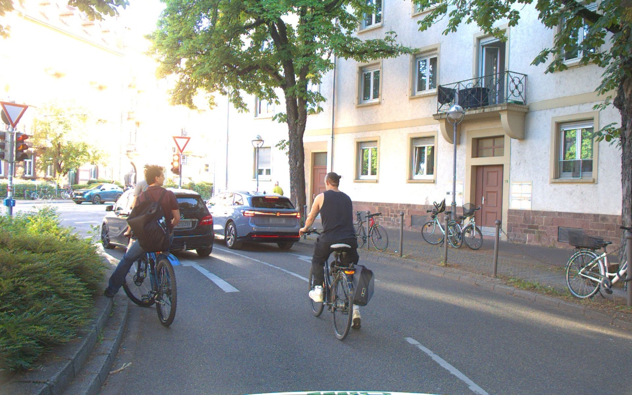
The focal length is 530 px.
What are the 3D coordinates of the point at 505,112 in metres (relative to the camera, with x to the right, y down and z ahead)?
(5.47, -2.33, 15.75)

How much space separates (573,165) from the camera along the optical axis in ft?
48.4

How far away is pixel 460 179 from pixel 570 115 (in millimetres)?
4493

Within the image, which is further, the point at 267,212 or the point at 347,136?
the point at 347,136

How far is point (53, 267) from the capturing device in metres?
5.11

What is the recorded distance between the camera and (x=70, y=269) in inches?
226

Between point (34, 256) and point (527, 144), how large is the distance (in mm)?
14184

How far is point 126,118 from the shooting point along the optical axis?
62526 millimetres

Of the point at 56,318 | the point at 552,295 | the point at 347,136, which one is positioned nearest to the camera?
the point at 56,318

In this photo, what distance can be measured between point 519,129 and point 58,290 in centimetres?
1418

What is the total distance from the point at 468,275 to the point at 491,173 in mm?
8120

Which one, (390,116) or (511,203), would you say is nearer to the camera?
(511,203)

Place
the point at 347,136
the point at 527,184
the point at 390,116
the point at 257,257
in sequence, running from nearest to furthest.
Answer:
1. the point at 257,257
2. the point at 527,184
3. the point at 390,116
4. the point at 347,136

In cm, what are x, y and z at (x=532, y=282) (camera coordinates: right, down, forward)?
(359, 143, 901)

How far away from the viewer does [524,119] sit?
15997 mm

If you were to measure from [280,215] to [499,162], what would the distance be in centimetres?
752

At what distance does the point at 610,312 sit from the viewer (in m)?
7.12

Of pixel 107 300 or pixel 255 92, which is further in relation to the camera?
pixel 255 92

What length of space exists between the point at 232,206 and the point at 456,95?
8.92m

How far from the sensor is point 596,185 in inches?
548

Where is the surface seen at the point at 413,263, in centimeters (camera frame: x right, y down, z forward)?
(206, 148, 1190)

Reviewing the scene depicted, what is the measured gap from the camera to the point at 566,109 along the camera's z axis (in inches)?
583

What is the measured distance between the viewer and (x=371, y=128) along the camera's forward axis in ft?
72.1
